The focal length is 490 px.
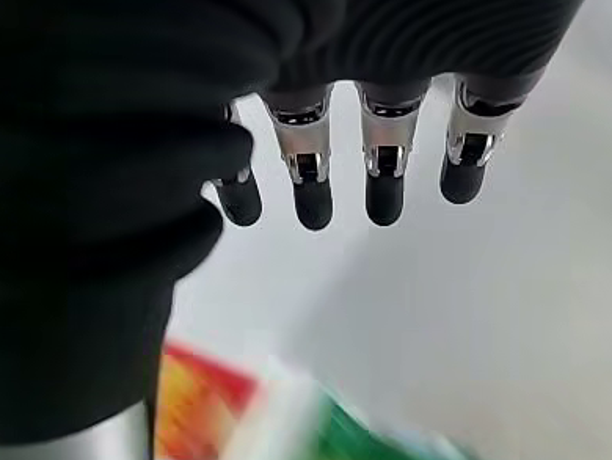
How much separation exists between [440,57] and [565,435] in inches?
6.05

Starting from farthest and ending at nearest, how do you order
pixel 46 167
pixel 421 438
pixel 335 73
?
1. pixel 421 438
2. pixel 335 73
3. pixel 46 167

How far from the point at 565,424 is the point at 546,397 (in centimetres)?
1.4

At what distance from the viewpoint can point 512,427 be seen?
191 millimetres

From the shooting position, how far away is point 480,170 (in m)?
0.144

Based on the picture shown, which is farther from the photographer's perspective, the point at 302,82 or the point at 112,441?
the point at 302,82

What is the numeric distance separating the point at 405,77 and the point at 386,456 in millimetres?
124

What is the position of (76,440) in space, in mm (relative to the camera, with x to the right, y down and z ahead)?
(-27, 25, 58)

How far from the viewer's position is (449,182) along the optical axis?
0.497 ft

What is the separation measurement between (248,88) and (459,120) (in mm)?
82

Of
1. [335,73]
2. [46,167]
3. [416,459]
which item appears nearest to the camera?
[46,167]

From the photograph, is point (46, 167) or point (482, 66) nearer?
point (46, 167)

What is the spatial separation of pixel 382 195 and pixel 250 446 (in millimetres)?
121

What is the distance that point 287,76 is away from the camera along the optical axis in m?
0.084

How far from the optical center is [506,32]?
7.7 centimetres

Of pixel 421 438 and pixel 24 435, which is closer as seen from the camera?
pixel 24 435

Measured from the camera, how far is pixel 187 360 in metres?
0.259

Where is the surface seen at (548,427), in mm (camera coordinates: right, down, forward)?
(92, 75, 177)

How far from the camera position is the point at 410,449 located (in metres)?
0.159

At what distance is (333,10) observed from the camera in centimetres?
6.6

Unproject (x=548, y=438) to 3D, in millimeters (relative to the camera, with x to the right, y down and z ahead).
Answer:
(91, 79, 174)

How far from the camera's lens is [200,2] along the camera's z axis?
0.048 metres

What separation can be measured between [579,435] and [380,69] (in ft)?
0.507
